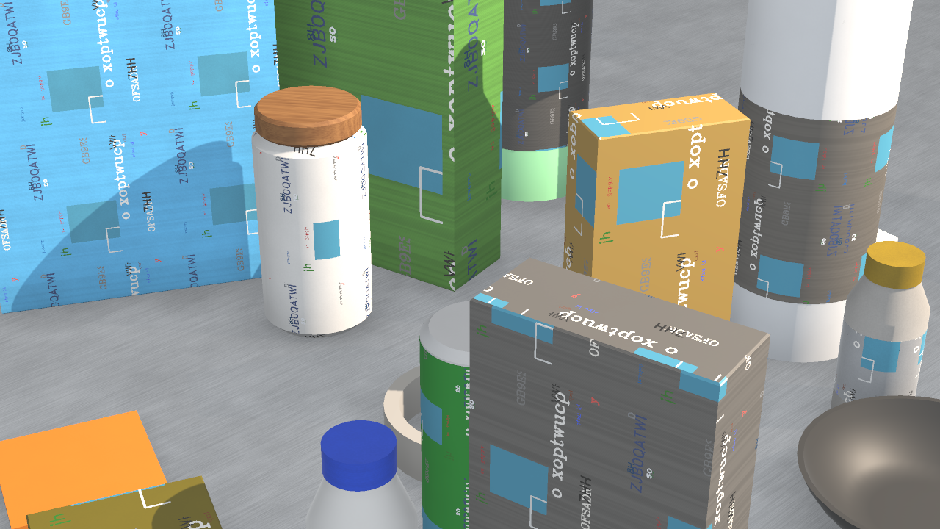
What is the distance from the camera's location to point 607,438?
0.505 m

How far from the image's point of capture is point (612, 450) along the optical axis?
0.506 meters

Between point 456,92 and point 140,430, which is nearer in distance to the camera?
point 140,430

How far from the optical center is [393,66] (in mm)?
874

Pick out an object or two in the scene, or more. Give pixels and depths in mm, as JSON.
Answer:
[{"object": "bottle", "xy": [883, 326], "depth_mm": 750}]

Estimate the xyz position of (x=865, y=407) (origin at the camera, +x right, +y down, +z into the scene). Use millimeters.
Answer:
(209, 76, 752)

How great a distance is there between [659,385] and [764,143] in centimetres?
34.8

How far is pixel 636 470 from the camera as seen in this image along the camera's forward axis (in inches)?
19.83

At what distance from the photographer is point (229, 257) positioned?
3.028ft

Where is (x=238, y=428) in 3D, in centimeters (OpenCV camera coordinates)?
(-12.8, 9.1, 78.5)

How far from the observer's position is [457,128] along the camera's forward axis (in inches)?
34.27

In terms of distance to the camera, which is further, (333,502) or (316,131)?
(316,131)

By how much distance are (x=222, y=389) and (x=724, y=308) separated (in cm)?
28.9

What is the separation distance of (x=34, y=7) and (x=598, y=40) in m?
0.659

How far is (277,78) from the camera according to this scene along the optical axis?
877mm

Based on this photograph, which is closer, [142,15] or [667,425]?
[667,425]

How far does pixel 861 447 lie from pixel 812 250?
12.3 centimetres

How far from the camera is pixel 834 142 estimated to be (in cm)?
77.9
